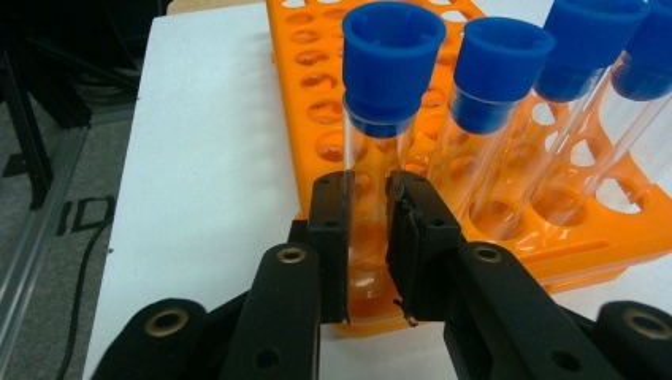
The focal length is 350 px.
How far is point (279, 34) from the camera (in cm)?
19.8
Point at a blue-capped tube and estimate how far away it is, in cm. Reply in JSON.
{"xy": [469, 143], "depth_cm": 6.9}
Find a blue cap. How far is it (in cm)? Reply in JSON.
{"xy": [591, 26], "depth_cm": 6.2}
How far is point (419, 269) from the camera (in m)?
0.077
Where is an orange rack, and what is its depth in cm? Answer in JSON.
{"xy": [577, 255], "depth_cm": 10.9}
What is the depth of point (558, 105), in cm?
7.9
